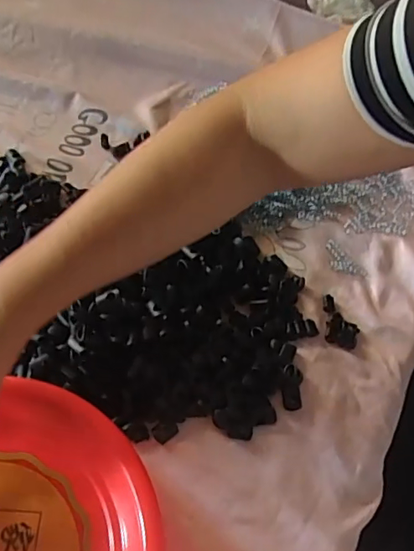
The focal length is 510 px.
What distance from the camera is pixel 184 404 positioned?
0.405m

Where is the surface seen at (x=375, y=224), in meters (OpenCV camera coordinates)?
(0.161, -0.046, 0.518)

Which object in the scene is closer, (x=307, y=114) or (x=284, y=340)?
(x=307, y=114)

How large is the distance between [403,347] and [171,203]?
0.852ft

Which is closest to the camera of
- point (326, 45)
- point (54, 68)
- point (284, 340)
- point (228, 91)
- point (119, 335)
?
point (326, 45)

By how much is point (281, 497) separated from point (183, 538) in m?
0.080

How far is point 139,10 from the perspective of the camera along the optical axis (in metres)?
0.628

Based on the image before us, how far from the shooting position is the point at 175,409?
1.327 feet

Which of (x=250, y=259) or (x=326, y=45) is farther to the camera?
(x=250, y=259)

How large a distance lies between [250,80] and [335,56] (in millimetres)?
59

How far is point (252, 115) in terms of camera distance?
32.6 centimetres

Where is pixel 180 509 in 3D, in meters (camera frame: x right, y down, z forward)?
(-0.020, 0.177, 0.370)

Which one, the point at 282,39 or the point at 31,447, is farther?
the point at 282,39

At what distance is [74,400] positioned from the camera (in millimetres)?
383

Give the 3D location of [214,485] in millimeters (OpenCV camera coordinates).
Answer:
(6, 163, 384)

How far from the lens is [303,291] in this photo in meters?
0.474

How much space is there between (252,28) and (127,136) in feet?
0.708

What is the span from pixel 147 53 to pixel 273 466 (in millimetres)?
464

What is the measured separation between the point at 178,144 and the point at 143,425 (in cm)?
21.9

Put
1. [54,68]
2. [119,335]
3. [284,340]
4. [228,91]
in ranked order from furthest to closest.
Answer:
1. [54,68]
2. [284,340]
3. [119,335]
4. [228,91]

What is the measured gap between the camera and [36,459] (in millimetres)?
371

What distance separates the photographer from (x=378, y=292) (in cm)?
48.6

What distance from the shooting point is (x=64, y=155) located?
54.1cm
